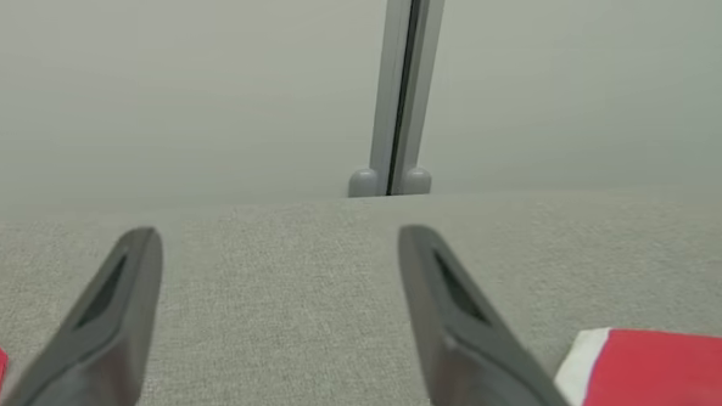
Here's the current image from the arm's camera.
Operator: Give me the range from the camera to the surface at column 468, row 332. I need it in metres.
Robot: ~0.083 metres
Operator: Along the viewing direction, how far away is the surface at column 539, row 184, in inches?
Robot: ~35.3 inches
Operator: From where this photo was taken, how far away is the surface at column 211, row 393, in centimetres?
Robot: ~26.7 centimetres
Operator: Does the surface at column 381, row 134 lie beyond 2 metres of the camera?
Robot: no
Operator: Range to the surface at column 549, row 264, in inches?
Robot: ~15.5 inches
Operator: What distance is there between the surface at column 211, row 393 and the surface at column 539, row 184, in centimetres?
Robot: ~71.8 centimetres
